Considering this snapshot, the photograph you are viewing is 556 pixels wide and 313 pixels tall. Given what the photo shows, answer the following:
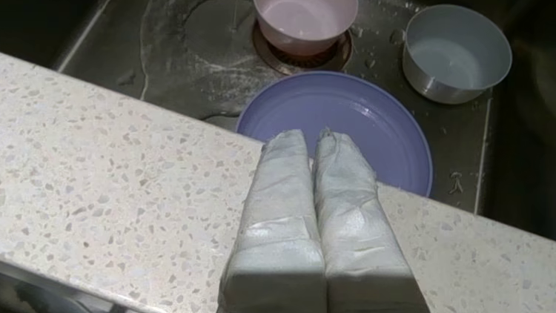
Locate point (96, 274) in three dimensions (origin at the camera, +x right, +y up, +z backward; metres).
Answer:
(-0.077, -0.050, -0.196)

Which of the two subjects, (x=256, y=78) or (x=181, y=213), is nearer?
(x=181, y=213)

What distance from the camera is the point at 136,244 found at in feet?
0.678

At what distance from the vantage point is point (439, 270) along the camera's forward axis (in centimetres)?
22.0

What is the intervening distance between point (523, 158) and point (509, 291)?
0.296 m

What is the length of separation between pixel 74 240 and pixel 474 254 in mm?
184

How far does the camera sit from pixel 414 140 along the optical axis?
50.8cm

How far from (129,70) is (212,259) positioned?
39.1 cm

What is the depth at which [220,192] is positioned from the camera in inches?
8.82

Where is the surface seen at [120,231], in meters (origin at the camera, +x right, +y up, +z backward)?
(-0.070, -0.034, -0.209)

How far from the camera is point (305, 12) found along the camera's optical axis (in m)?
0.592

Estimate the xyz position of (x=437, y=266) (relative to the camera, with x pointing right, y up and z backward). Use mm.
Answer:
(74, -51, -221)

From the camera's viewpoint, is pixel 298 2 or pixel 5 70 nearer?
pixel 5 70

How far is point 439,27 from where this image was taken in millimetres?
594

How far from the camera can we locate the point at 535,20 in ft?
1.832

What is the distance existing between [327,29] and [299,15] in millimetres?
38

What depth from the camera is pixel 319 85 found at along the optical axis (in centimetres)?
52.8

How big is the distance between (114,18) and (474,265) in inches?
20.10

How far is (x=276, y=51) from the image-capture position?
0.578 metres

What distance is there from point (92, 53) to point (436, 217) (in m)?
0.455
